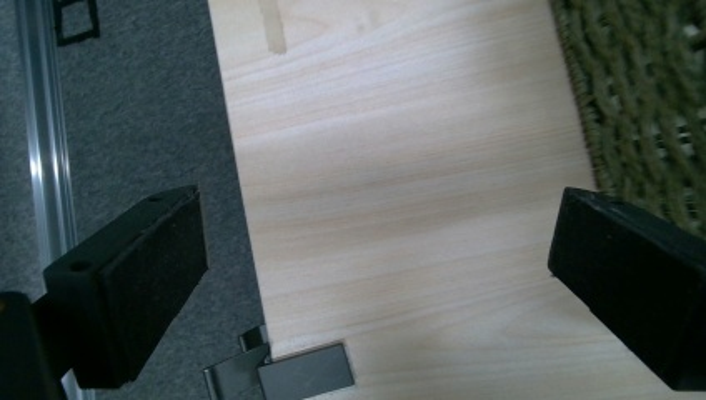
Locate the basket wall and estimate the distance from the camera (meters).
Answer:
[650,100], 0.134 meters

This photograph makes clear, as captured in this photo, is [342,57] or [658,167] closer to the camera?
[658,167]

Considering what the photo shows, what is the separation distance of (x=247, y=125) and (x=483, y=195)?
0.407ft

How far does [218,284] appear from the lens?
0.828 metres

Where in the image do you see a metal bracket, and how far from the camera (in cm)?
(283, 374), 17.2 cm

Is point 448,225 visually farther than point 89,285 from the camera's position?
Yes

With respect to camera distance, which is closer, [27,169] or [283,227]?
[283,227]

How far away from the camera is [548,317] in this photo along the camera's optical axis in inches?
6.69

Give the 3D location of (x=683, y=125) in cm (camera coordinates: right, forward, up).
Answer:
(11.4, 12.3, 2.6)

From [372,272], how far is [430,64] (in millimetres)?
108

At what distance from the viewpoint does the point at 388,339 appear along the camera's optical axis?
17.5cm

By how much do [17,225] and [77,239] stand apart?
152 millimetres

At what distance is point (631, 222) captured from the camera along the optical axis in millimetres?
73

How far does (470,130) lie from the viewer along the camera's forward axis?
0.586ft

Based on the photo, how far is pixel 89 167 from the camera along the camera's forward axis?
0.861m

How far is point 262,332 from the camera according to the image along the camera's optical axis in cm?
25.6

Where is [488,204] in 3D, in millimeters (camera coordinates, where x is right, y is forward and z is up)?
(66, 176, -2)

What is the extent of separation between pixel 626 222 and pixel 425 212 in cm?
10.6

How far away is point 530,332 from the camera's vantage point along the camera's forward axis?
17.0cm
